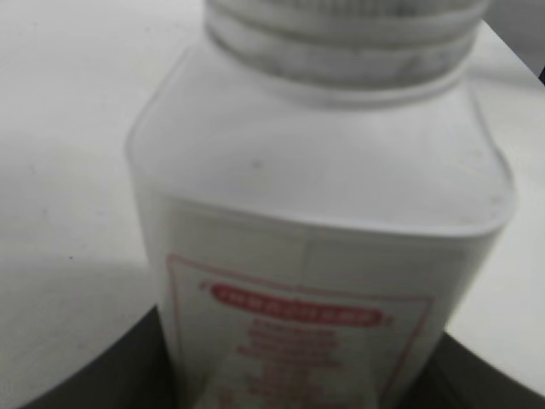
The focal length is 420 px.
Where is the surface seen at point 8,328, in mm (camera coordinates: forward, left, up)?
(126, 79, -41)

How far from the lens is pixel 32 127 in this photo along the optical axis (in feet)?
0.647

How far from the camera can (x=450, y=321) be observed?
0.151 m

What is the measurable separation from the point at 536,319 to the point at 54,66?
26.4 cm

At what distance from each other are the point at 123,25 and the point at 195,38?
5.1cm

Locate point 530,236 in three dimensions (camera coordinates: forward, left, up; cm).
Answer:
(19.0, -11.6, -2.1)

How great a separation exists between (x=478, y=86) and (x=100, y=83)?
9.82 inches

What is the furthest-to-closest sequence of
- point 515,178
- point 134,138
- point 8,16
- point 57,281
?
point 8,16, point 515,178, point 134,138, point 57,281

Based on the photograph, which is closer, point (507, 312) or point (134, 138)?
point (507, 312)

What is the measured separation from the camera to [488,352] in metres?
0.144

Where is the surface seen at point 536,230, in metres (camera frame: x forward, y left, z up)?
(0.194, -0.121, -0.018)

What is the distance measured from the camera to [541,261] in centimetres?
18.0

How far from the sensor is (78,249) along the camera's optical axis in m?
0.151

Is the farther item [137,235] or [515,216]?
[515,216]

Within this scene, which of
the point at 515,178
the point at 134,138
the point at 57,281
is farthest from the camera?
the point at 515,178

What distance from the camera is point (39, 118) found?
7.97 inches

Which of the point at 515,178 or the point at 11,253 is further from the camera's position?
the point at 515,178

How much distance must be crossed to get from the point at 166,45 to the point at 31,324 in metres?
0.203

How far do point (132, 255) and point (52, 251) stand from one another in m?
0.027

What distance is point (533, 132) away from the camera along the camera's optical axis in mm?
261

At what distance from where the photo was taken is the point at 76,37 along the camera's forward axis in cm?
26.9

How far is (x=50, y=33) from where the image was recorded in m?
0.268

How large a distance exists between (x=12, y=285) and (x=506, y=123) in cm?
27.3
